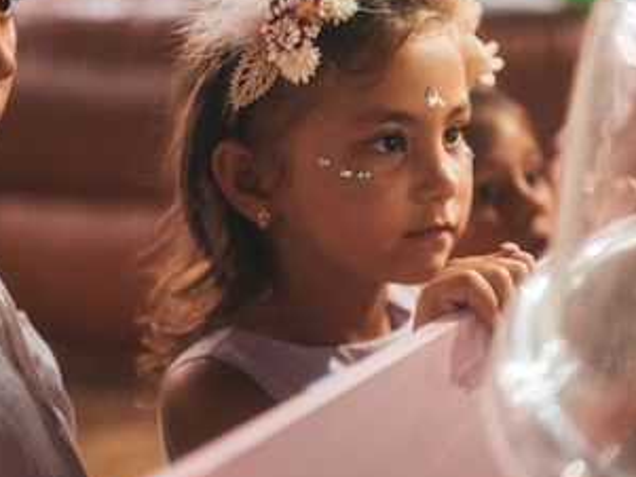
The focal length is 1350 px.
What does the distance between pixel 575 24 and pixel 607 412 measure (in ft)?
4.20

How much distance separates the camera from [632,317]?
560mm

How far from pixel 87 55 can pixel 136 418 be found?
1.75 feet

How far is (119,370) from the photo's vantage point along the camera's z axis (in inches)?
84.2

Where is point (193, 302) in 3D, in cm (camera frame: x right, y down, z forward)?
(-9, 5, 96)

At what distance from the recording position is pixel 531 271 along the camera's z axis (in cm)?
61

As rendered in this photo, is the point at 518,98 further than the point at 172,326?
Yes

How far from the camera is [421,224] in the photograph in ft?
2.64

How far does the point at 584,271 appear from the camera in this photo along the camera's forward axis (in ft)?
1.78

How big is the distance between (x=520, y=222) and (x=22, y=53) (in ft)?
3.45

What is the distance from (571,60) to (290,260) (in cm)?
93

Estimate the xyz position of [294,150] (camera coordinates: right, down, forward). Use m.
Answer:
(-0.01, -0.05, 0.84)

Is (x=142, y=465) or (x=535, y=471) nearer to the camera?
(x=535, y=471)

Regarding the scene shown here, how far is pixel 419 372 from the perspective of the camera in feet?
1.70

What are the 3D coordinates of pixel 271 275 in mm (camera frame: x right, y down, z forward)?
(-31, 25, 906)

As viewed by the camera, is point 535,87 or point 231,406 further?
point 535,87

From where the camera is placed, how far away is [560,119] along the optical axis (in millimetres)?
1702

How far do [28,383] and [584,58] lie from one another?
0.33 m

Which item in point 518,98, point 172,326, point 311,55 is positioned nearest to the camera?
point 311,55

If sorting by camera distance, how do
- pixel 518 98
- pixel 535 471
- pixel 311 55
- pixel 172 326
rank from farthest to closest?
pixel 518 98
pixel 172 326
pixel 311 55
pixel 535 471

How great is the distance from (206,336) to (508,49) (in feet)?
3.11

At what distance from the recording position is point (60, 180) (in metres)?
2.05

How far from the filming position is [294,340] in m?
0.87
